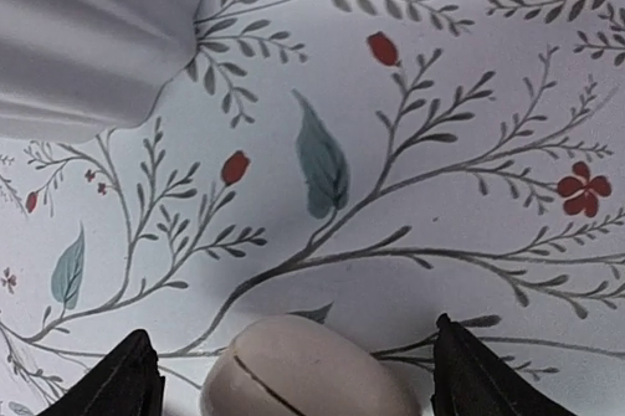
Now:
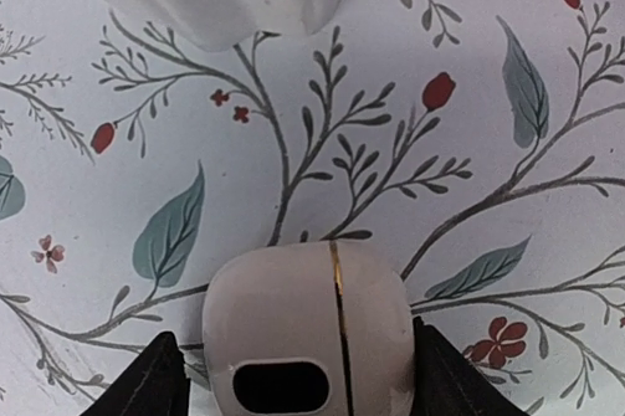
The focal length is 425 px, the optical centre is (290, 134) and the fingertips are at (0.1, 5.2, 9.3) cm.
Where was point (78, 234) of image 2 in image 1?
[23, 267]
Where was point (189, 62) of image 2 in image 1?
[72, 149]
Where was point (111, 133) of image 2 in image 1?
[35, 199]
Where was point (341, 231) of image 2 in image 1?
[166, 280]
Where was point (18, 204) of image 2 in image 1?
out of view
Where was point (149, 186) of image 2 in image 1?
[56, 237]
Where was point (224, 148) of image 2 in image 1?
[94, 212]
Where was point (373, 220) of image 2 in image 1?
[188, 274]
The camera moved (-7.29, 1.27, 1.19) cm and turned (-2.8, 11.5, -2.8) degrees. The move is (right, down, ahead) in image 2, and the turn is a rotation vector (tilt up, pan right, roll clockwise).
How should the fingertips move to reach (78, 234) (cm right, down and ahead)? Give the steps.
Same point in image 1: (23, 267)
Lens distortion: too large to triangulate
Depth ~ 10.1 cm
Right of the camera ~ -5.6 cm
Down from the camera ~ 2.6 cm
Offset = (right, down, depth) - fingertips = (-5.6, 2.6, 10.1) - (0.1, 5.2, 9.3) = (-5.7, -2.6, 0.8) cm
Between the fingers? no
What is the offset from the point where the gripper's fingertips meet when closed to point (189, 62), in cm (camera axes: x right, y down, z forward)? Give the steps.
Same point in image 1: (72, 149)
Lens distortion: too large to triangulate
Depth ~ 10.1 cm
Right of the camera = (x - centre x) * depth / focal length = (189 - 290) * 10.1 / 425 = -2.4 cm
Down from the camera = (y - centre y) * depth / focal length = (62 - 134) * 10.1 / 425 = -1.7 cm
Offset = (right, down, depth) - fingertips = (-2.4, -1.7, 10.1) - (0.1, 5.2, 9.3) = (-2.5, -6.9, 0.8) cm
Between the fingers? no
